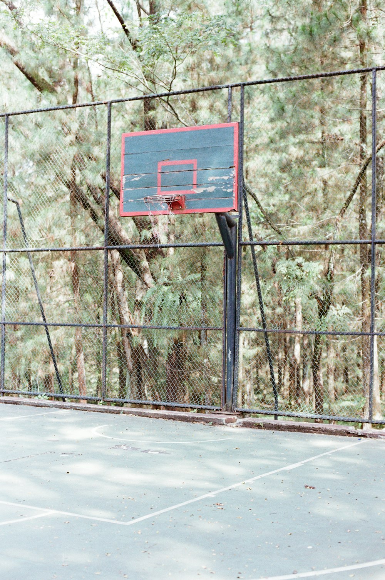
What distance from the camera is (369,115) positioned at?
1062 centimetres

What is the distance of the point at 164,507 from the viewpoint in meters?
3.75

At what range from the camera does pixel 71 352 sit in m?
13.3

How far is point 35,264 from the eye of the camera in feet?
42.5

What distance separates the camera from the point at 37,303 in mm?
13508

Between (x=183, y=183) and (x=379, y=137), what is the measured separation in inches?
211

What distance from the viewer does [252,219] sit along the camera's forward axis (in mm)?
10688

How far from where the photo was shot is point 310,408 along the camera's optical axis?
497 inches

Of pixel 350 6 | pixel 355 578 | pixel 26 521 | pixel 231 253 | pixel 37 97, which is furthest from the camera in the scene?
pixel 37 97

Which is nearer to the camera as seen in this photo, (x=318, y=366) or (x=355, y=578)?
(x=355, y=578)

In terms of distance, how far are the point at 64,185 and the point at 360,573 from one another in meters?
10.6

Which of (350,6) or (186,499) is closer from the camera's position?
(186,499)

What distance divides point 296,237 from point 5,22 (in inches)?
278

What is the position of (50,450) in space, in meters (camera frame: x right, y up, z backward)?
(-1.23, -1.38, -5.36)

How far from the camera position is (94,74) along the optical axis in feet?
42.6

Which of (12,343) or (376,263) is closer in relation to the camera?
(376,263)

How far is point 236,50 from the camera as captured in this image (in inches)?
460

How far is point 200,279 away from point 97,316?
11.5ft

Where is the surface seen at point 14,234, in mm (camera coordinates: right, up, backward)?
(-3690, 1147, -12922)

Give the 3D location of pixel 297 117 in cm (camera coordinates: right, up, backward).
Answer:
(183, 302, -1084)

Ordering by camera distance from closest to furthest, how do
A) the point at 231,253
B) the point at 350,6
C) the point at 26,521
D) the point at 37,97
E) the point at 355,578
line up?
the point at 355,578, the point at 26,521, the point at 231,253, the point at 350,6, the point at 37,97

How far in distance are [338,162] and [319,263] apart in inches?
73.2

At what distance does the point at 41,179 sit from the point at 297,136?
5.06m
